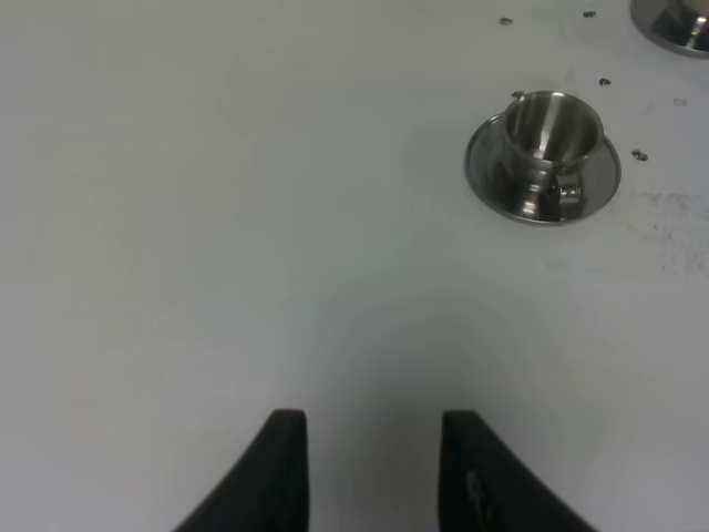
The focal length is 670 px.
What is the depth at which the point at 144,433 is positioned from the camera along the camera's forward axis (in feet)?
1.160

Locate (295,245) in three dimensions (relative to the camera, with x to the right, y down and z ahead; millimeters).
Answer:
(-41, -15, 417)

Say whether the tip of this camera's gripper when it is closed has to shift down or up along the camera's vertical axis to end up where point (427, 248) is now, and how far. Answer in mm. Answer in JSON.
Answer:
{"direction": "up", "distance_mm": 43}

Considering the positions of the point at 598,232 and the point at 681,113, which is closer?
the point at 598,232

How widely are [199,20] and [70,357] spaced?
11.49 inches

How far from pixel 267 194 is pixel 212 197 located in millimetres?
36

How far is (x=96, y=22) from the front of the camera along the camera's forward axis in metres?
0.531

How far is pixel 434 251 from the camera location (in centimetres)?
41.5

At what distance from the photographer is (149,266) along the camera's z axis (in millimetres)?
408

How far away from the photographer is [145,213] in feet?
1.412

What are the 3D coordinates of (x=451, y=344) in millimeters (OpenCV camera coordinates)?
(51, 42, 380)

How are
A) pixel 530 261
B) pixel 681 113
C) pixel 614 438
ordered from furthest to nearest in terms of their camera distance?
pixel 681 113, pixel 530 261, pixel 614 438

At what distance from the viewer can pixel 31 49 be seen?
0.515 m

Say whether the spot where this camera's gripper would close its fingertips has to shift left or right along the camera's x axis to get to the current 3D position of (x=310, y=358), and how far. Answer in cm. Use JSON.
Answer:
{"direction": "left", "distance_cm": 3.2}

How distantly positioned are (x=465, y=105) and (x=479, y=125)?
2.1 centimetres

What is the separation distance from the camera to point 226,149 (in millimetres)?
460

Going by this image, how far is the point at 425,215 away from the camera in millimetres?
430

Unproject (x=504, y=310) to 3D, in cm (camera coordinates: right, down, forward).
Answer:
(8.4, 2.4, 39.2)

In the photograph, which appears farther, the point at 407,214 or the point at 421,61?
the point at 421,61

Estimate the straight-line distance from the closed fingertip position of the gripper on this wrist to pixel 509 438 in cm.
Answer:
24.6

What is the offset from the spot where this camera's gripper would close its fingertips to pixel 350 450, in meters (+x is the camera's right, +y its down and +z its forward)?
(-0.009, 0.063, 0.225)

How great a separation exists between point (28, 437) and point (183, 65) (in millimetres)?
285

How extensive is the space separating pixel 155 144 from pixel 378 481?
0.272m

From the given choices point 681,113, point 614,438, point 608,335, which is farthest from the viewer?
point 681,113

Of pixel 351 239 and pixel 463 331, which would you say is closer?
pixel 463 331

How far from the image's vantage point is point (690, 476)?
13.34 inches

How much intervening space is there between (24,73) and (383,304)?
32.6 cm
